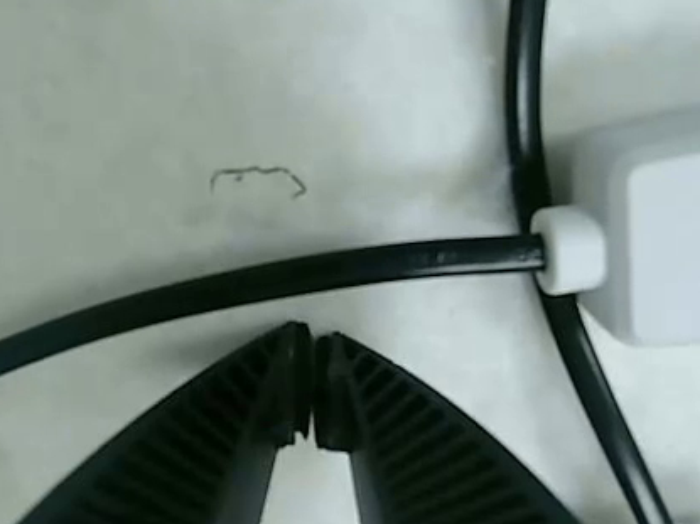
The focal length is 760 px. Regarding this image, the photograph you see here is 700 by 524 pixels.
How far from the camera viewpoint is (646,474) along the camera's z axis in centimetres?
12.3

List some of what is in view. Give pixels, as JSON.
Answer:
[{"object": "black cord", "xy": [139, 305]}]

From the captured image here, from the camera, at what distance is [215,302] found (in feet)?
0.344

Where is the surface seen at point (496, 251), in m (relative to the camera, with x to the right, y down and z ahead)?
(0.020, -0.001, 0.106)

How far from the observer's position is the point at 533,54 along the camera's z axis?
0.346ft

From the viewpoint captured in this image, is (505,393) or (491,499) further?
(505,393)

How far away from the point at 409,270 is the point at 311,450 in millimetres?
41

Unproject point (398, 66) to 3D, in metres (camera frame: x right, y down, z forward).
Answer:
(0.007, -0.028, 0.110)

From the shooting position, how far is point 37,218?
113mm

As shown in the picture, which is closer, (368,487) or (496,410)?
(368,487)

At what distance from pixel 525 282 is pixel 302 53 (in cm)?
5.0

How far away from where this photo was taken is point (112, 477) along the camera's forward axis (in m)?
0.094

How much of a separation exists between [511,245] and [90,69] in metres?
0.064

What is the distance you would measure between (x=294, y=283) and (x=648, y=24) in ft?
0.208

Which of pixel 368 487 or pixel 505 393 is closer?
pixel 368 487

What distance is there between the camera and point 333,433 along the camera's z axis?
0.113m

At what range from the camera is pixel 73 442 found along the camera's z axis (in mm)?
125

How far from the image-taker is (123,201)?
0.113 m
